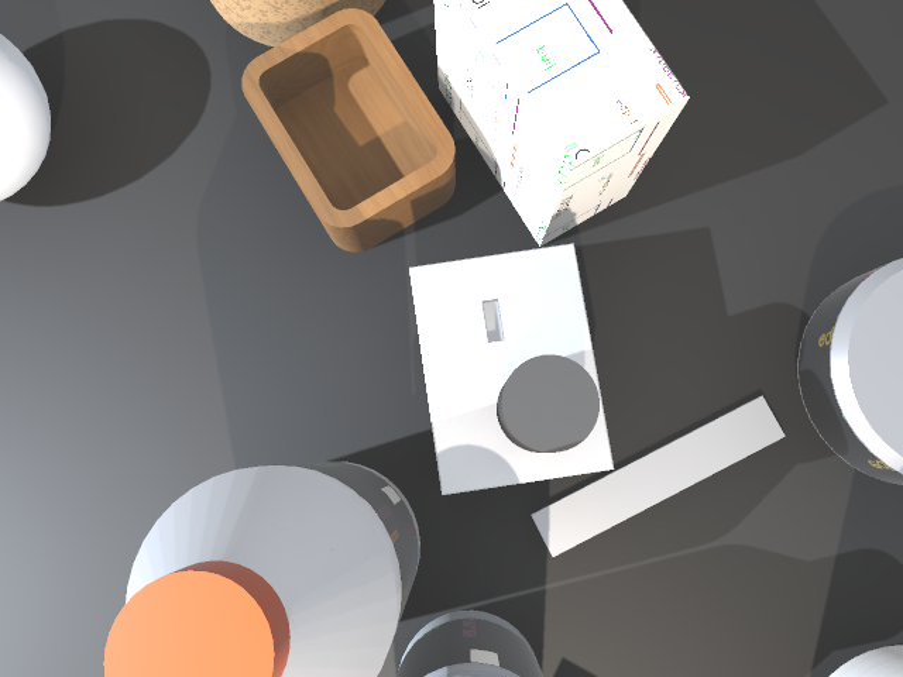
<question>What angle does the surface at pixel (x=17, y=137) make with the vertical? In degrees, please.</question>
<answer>10</answer>
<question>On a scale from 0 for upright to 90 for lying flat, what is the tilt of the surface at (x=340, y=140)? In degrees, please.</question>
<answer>90</answer>
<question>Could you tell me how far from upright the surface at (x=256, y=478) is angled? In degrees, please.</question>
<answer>31</answer>
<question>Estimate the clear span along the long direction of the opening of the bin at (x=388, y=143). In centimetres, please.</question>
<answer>6</answer>
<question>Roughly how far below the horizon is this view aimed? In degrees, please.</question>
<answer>81</answer>
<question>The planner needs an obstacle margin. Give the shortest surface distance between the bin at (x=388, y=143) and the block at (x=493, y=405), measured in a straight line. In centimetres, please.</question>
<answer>3</answer>
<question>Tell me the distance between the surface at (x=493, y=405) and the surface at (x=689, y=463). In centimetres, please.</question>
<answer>10</answer>
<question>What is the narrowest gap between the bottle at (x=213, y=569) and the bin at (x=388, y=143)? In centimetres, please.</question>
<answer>8</answer>
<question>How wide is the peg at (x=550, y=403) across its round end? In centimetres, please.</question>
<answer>3</answer>
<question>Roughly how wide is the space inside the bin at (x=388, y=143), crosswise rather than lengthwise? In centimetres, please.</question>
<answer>4</answer>
